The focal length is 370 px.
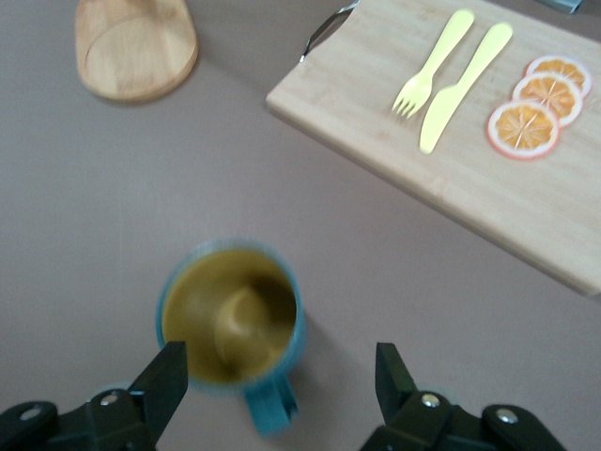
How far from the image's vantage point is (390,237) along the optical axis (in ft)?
1.018

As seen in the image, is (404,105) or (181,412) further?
(404,105)

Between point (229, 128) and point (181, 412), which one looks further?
point (229, 128)

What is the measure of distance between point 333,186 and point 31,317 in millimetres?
286

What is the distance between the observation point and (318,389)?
269 mm

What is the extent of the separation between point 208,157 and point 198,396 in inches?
8.44

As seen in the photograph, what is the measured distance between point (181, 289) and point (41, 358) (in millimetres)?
177

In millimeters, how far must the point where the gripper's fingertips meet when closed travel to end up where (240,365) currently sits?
100

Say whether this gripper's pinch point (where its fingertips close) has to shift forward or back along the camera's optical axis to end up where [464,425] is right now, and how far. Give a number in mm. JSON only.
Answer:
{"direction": "back", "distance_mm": 60}

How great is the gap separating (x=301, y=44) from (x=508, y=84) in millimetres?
218

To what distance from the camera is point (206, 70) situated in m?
0.403

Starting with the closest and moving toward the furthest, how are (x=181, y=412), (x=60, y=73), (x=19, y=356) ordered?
(x=181, y=412) < (x=19, y=356) < (x=60, y=73)

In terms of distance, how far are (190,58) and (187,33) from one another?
4.1cm

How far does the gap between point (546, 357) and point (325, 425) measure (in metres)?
0.169

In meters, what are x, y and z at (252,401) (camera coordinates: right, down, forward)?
(-0.032, 0.107, 0.225)

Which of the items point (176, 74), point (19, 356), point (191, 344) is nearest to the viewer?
point (191, 344)

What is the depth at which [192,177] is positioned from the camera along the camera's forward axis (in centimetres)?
35.0

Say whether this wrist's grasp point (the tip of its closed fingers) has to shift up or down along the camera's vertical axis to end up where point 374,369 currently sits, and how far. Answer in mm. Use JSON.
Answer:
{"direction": "down", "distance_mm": 42}

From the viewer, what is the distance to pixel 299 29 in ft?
1.366

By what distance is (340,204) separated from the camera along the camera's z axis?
326mm

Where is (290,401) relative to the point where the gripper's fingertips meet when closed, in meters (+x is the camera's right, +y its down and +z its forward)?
(0.002, 0.049, 0.070)

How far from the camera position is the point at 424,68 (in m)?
0.349

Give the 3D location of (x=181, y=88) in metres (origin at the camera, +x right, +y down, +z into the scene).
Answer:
(-0.133, -0.154, 0.396)

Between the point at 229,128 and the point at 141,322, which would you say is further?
the point at 229,128

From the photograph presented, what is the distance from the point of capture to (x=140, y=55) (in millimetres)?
407

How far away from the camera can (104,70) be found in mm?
402

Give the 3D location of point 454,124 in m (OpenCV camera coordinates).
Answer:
(0.137, -0.095, 0.329)
